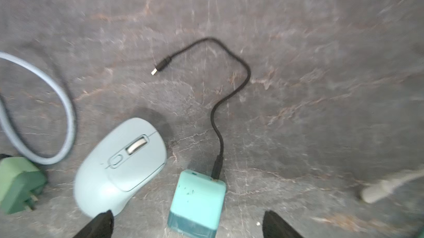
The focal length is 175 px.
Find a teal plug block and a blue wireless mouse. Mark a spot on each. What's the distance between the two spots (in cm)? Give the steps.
Teal plug block: at (197, 203), depth ≈ 14.3 cm
Blue wireless mouse: at (119, 165), depth ≈ 15.4 cm
Gap in the image plane ≈ 7.3 cm
Depth gap = 15.4 − 14.3 = 1.1 cm
Straight-line distance = √(gap in the image plane² + depth gap²) = √(7.3² + 1.1²) = 7.4 cm
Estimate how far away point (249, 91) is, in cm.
17.0
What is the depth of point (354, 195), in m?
0.142
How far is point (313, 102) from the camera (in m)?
0.157
